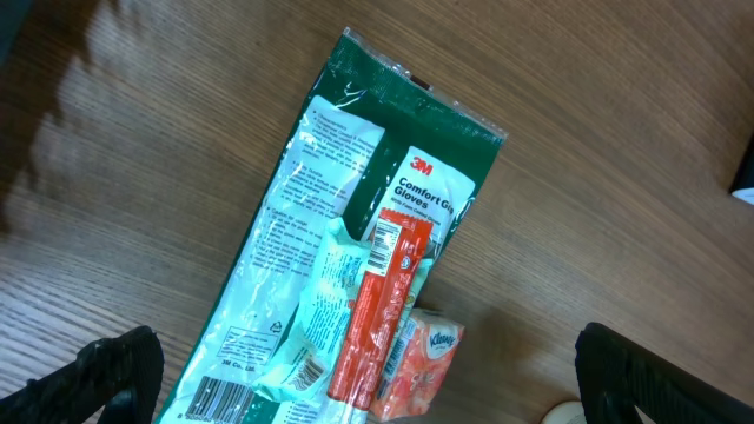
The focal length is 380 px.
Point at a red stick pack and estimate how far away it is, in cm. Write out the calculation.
Pixel: (402, 231)
Edges: (345, 402), (407, 216)
Size in pixels = √((407 - 345)² + (402 - 216)²) = 196 px
Actual size ≈ 11.9 cm
Depth = focal length × actual size / size in pixels = 380 × 11.9 / 196 = 23.1 cm
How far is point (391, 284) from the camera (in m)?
0.230
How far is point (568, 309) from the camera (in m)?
0.332
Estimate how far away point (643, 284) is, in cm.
35.2
